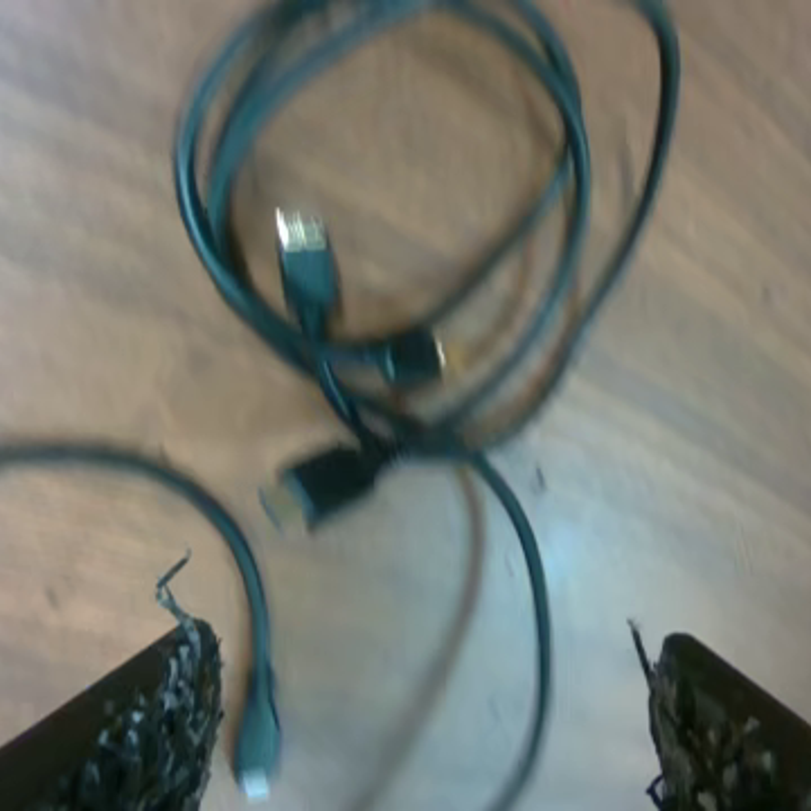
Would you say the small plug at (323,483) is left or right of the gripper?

left

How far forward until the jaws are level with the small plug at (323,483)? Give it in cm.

14.0

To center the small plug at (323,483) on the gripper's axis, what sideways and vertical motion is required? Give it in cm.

4.2 to the left; 5.9 down

